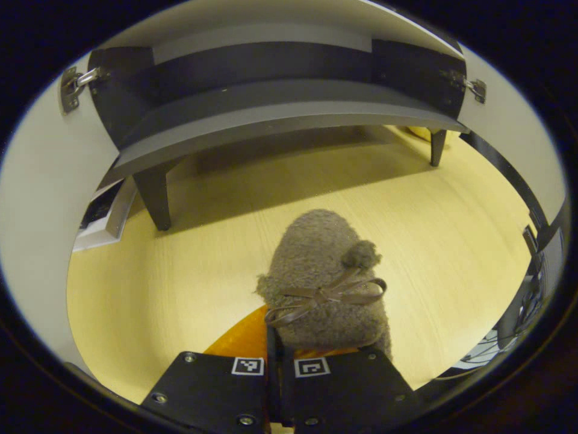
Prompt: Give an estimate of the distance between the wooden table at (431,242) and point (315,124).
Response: about 20.6cm

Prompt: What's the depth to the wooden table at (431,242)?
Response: about 19.2cm

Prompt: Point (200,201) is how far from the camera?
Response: about 24.3cm

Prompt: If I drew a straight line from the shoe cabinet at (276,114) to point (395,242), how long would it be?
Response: about 19.4cm

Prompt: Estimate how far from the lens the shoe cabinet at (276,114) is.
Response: about 14.2cm

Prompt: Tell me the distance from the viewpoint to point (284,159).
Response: about 29.8cm

